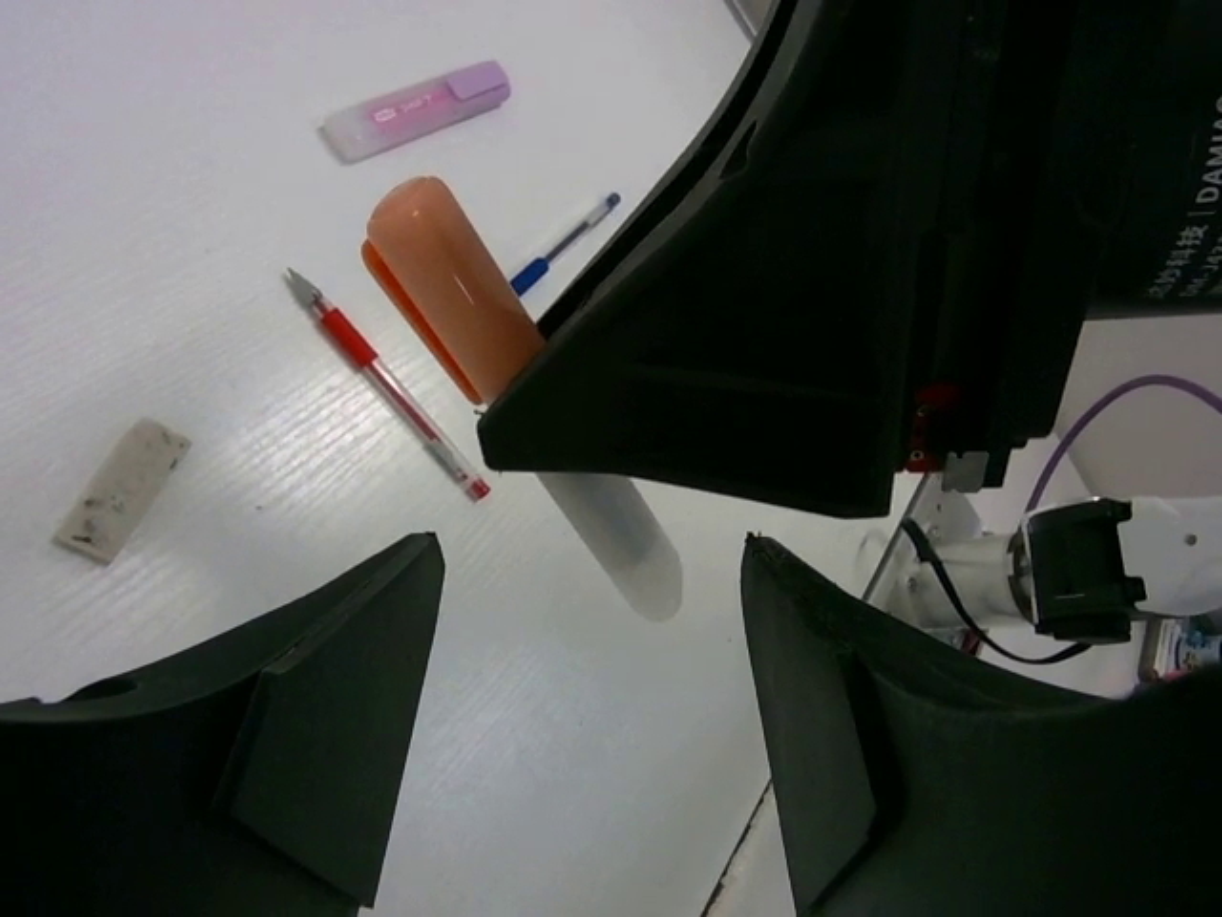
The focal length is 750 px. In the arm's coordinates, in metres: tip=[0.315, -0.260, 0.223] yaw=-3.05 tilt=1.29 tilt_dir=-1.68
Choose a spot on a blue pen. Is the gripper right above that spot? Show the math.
Blue pen: pixel (541, 266)
Spot straight below the gripper: (319, 651)
Error right in the picture ≈ 0.091 m
Error up in the picture ≈ 0.216 m
Picture right, in the arm's axes = (cos(yaw), sin(yaw)) = (cos(-3.05), sin(-3.05)) = (-0.996, -0.091)
Picture up, in the arm's axes = (-sin(yaw), cos(yaw)) = (0.091, -0.996)
Move = error right * picture right + error up * picture up = 0.091 * (-0.996, -0.091) + 0.216 * (0.091, -0.996) = (-0.071, -0.223) m
New position = tip + move = (0.315, -0.260) + (-0.071, -0.223) = (0.244, -0.483) m
Distance to move = sqrt((-0.071)^2 + (-0.223)^2) = 0.234 m
Lined up (within 0.02 m)? 0.234 >= 0.02, so no
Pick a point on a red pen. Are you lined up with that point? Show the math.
Red pen: pixel (333, 319)
Spot straight below the gripper: (319, 651)
Error right in the picture ≈ -0.016 m
Error up in the picture ≈ 0.146 m
Picture right, in the arm's axes = (cos(yaw), sin(yaw)) = (cos(-3.05), sin(-3.05)) = (-0.996, -0.091)
Picture up, in the arm's axes = (-sin(yaw), cos(yaw)) = (0.091, -0.996)
Move = error right * picture right + error up * picture up = -0.016 * (-0.996, -0.091) + 0.146 * (0.091, -0.996) = (0.029, -0.144) m
New position = tip + move = (0.315, -0.260) + (0.029, -0.144) = (0.344, -0.404) m
Distance to move = sqrt(0.029^2 + (-0.144)^2) = 0.147 m
Lined up (within 0.02 m)? 0.147 >= 0.02, so no
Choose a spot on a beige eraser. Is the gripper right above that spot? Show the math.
Beige eraser: pixel (134, 476)
Spot straight below the gripper: (319, 651)
Error right in the picture ≈ -0.079 m
Error up in the picture ≈ 0.059 m
Picture right, in the arm's axes = (cos(yaw), sin(yaw)) = (cos(-3.05), sin(-3.05)) = (-0.996, -0.091)
Picture up, in the arm's axes = (-sin(yaw), cos(yaw)) = (0.091, -0.996)
Move = error right * picture right + error up * picture up = -0.079 * (-0.996, -0.091) + 0.059 * (0.091, -0.996) = (0.084, -0.052) m
New position = tip + move = (0.315, -0.260) + (0.084, -0.052) = (0.399, -0.312) m
Distance to move = sqrt(0.084^2 + (-0.052)^2) = 0.099 m
Lined up (within 0.02 m)? 0.099 >= 0.02, so no
